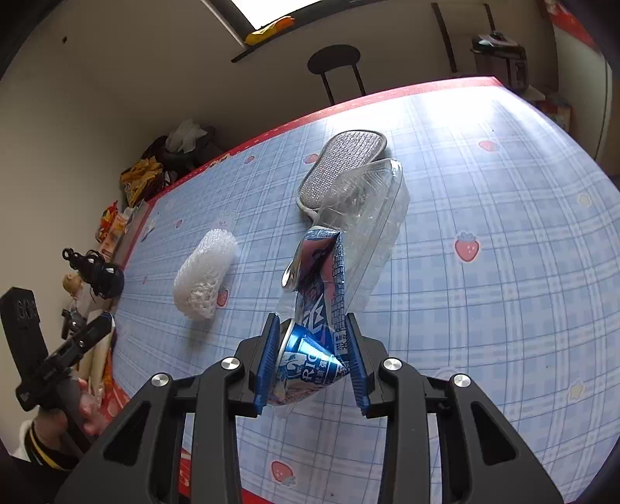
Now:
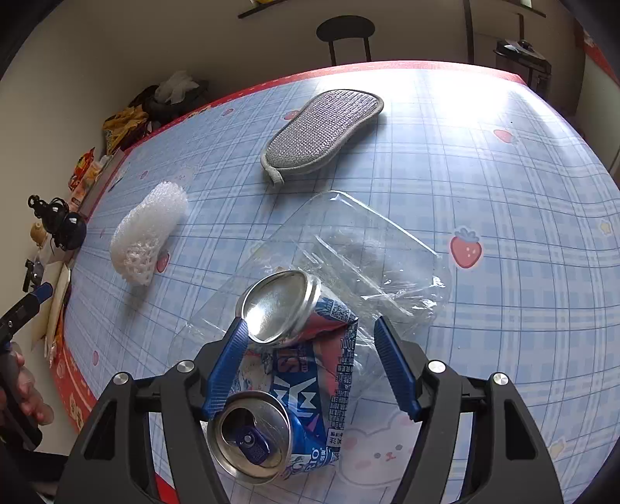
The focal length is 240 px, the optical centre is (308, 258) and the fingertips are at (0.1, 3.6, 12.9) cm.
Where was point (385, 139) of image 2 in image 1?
[393, 171]
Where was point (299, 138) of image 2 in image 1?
[325, 181]
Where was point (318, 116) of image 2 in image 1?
[336, 159]
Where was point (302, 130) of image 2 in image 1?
[326, 174]
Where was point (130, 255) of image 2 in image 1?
[194, 294]
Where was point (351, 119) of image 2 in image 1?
[363, 159]
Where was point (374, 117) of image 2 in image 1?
[381, 153]
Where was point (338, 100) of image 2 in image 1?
[349, 142]
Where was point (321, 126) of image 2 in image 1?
[340, 169]
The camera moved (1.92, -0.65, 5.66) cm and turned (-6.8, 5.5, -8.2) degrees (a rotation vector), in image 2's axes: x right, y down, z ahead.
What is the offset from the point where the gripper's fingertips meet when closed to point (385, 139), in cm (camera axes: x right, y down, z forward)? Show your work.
In image 1: (393, 171)
Lens distortion: too large to triangulate
Depth ≈ 20.9 cm
Right of the camera ≈ 7.6 cm
Down from the camera ≈ -11.8 cm
Offset = (right, down, depth) - fingertips = (7.6, -11.8, 20.9) - (0.1, 3.6, 12.9) = (7.5, -15.4, 8.0) cm
If I closed now, would that point be between the fingertips? no
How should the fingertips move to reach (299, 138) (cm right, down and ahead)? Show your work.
In image 1: (325, 181)
Lens distortion: too large to triangulate
Depth ≈ 22.0 cm
Right of the camera ≈ -0.9 cm
Down from the camera ≈ -12.0 cm
Offset = (right, down, depth) - fingertips = (-0.9, -12.0, 22.0) - (0.1, 3.6, 12.9) = (-1.0, -15.6, 9.1) cm
If I closed now, would that point be between the fingertips? no
